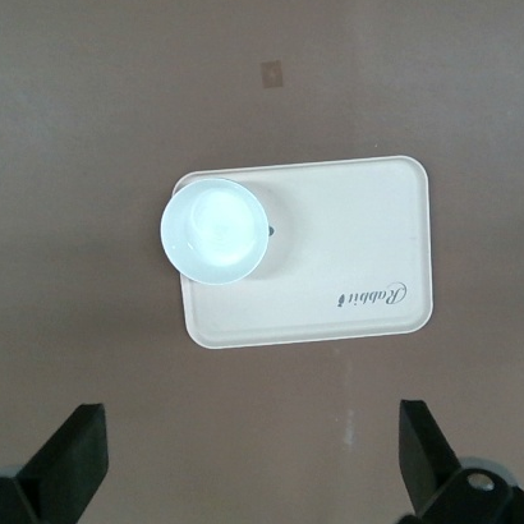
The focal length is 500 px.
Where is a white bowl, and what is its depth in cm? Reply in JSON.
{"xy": [215, 221], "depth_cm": 58.7}
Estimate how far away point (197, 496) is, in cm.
65.4
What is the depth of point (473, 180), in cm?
60.2
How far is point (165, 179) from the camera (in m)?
0.596
